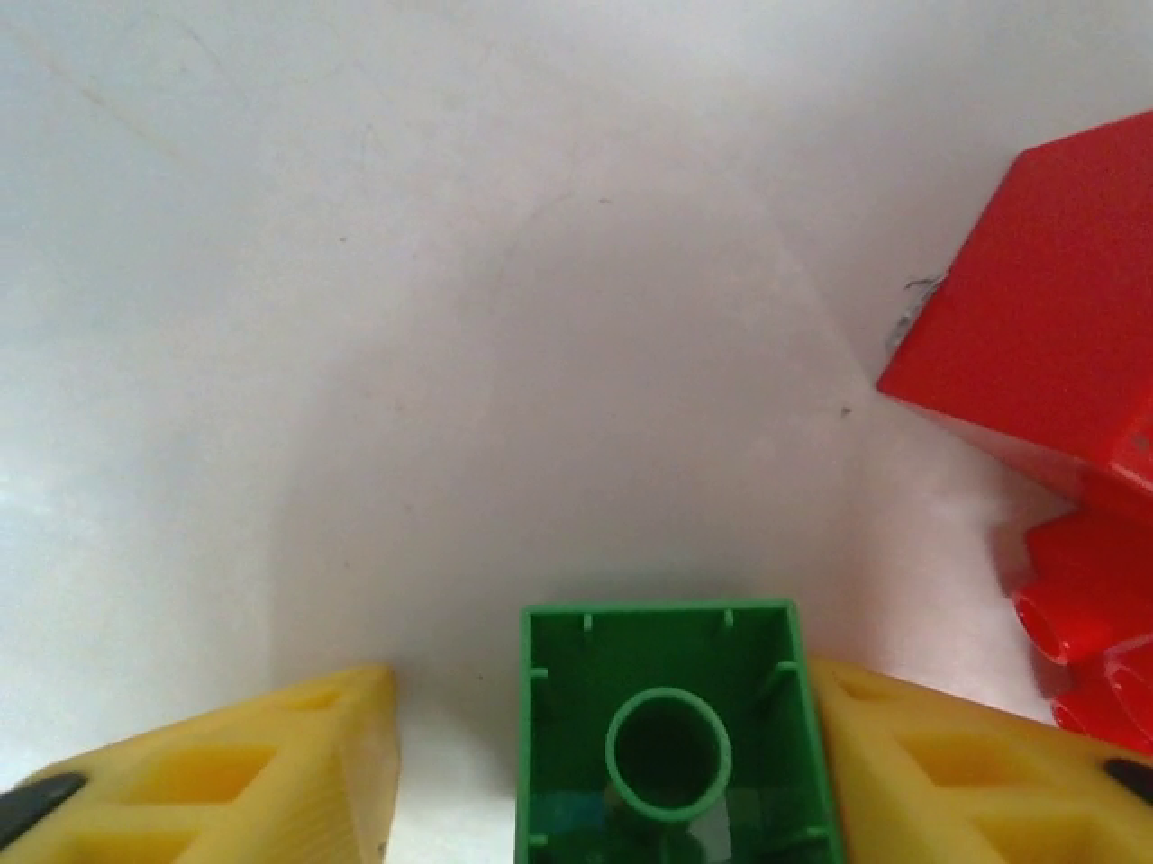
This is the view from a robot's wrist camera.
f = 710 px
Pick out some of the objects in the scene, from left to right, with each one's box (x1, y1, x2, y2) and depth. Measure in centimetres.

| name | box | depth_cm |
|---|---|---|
| red toy brick | [879, 112, 1153, 526] | 6.4 |
| red toy brick | [1014, 511, 1153, 664] | 7.8 |
| red toy brick | [1052, 664, 1153, 754] | 8.6 |

